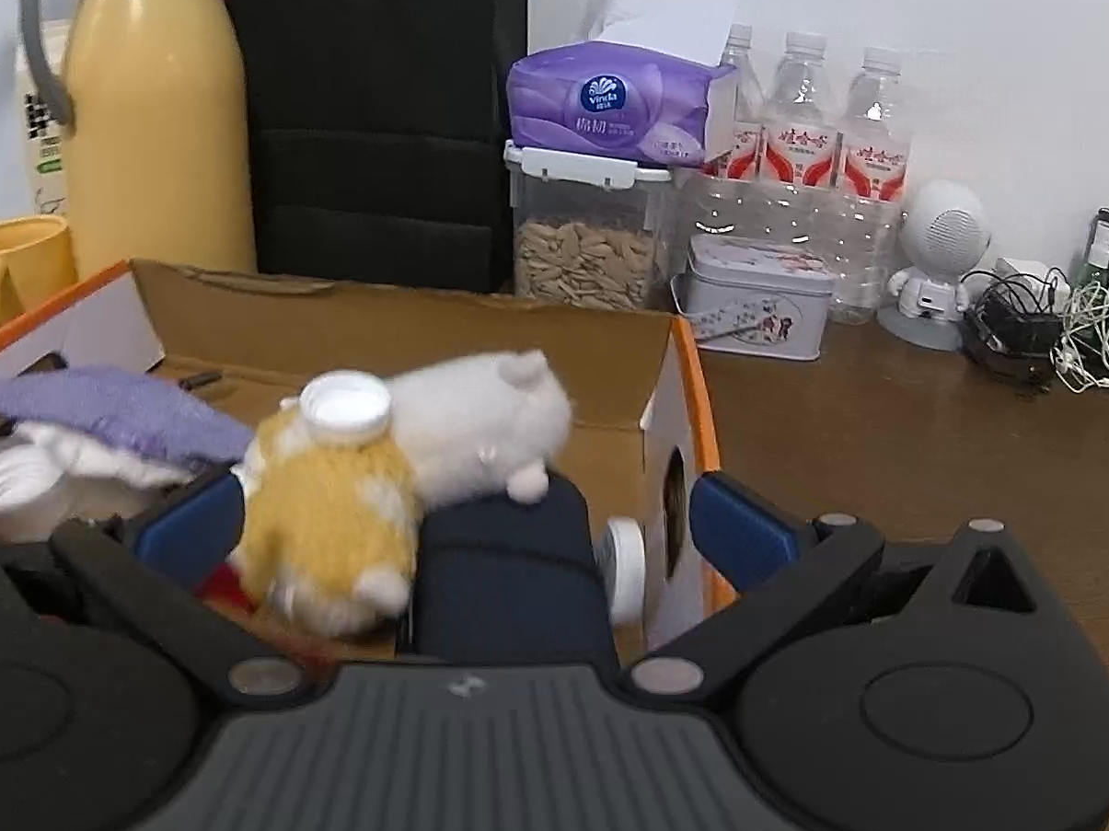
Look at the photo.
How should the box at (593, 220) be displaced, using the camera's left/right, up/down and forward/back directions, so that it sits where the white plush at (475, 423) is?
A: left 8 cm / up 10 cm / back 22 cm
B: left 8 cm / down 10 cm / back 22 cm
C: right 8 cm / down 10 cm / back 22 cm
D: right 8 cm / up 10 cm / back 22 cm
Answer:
B: left 8 cm / down 10 cm / back 22 cm
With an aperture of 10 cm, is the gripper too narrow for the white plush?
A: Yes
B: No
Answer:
B: No
